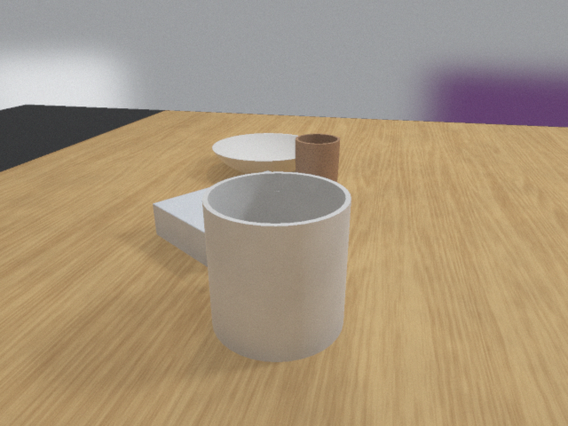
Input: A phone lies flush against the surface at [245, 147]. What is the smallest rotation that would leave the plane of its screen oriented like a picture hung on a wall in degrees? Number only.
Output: 46
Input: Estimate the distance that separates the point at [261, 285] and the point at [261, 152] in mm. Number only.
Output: 417
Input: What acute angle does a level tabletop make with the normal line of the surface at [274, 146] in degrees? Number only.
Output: 47
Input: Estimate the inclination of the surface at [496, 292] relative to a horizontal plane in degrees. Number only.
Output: 0
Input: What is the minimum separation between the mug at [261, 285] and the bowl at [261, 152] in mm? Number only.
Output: 174
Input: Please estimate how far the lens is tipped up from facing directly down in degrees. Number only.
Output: 67
